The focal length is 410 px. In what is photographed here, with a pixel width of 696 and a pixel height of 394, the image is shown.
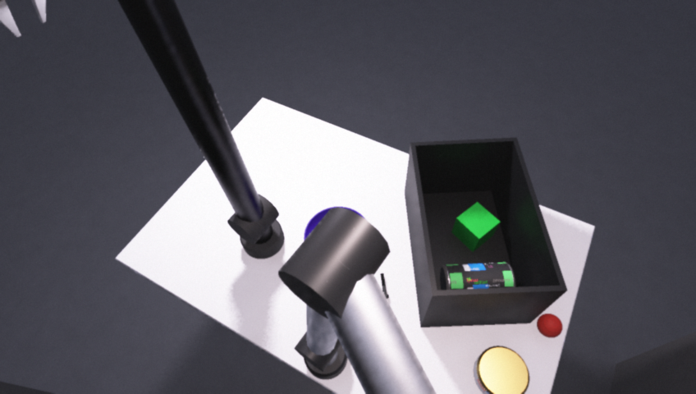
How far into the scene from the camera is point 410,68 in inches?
81.48

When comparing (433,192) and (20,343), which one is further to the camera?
(20,343)

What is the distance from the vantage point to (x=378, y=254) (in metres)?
0.29

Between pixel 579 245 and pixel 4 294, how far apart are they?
1.87m

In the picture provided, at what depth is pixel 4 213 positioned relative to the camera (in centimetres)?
169.2

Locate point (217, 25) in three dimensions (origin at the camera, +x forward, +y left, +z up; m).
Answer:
(2.340, 0.749, 0.979)

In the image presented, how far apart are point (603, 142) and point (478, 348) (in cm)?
143.6

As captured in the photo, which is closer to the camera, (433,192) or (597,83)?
(433,192)

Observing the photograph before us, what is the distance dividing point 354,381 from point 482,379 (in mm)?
213

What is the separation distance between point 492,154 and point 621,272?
1.00 meters

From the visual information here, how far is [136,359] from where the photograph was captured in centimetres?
134.7

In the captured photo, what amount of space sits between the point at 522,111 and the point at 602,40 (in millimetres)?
712

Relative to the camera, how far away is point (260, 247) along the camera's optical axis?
0.82m

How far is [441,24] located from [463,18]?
135mm

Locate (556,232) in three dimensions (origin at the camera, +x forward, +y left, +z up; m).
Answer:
(0.847, -0.432, -0.074)

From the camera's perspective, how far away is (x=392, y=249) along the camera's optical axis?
842 mm

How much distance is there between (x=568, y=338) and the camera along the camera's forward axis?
4.348 feet

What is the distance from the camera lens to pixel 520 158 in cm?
74.4

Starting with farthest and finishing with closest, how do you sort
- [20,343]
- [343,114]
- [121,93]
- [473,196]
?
[121,93], [343,114], [20,343], [473,196]

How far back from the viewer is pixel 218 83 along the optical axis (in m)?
2.07

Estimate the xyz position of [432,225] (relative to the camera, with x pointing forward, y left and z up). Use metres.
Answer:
(0.865, -0.180, -0.060)

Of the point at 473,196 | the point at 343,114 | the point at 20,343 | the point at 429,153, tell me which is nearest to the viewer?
the point at 429,153
